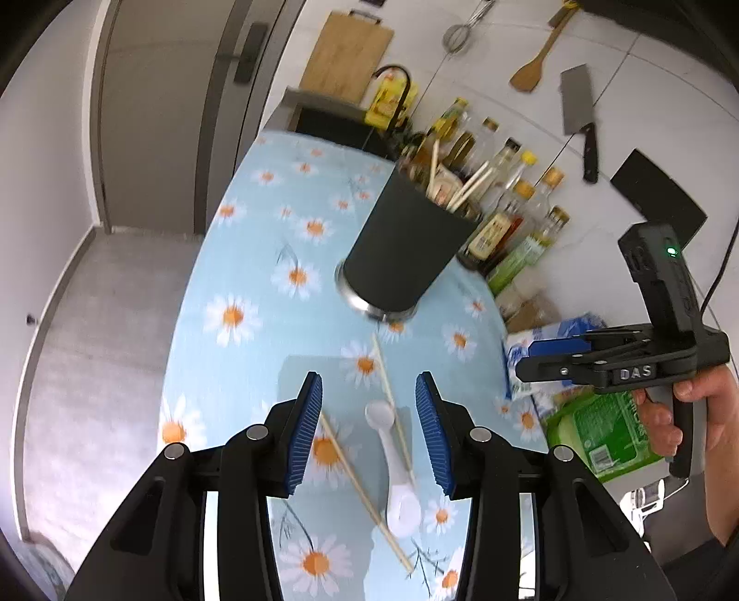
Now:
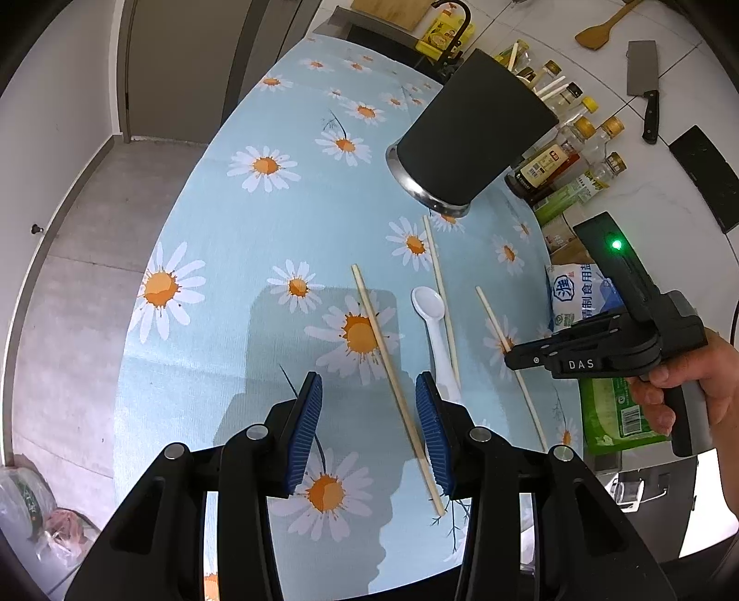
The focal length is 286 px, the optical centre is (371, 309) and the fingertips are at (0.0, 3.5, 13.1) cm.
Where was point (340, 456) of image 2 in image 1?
[323, 537]
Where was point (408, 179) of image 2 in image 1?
[355, 298]
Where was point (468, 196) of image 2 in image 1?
[414, 299]
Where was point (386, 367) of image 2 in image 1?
[349, 473]
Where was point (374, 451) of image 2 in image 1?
[348, 532]
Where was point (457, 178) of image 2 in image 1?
[400, 287]
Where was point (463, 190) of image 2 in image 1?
[405, 300]
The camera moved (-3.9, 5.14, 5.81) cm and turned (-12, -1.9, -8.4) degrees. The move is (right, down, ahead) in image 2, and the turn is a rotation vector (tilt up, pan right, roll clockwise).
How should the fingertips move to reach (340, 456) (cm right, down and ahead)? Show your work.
Match in image 1: (323, 537)
Lens distortion: too large to triangulate
Depth by eye ~ 15.2 cm
Right of the camera ~ -1.8 cm
Down from the camera ~ 8.6 cm
Offset = (right, down, depth) - fingertips = (-1.8, 8.6, 15.2) - (0.0, 3.5, 13.1) = (-1.8, 5.1, 2.1) cm
Between the fingers? no
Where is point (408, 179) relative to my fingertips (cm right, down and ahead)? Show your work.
Match in image 1: (355, 298)
Lens distortion: too large to triangulate
Depth by eye ~ 27.4 cm
Right of the camera ~ 3.8 cm
Down from the camera ~ -13.5 cm
Offset = (right, down, depth) - fingertips = (3.8, -13.5, 27.4) - (0.0, 3.5, 13.1) = (3.8, -17.0, 14.3) cm
Between the fingers? no
